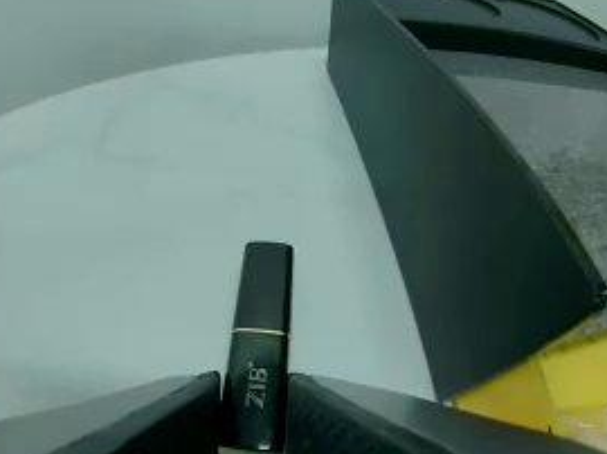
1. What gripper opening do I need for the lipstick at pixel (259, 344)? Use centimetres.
1.9 cm.
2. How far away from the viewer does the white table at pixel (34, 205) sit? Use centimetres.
18.3 cm.
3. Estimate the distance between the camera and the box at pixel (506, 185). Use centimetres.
7.4 cm.
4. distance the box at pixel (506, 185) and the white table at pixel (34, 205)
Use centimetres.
22.5 cm.
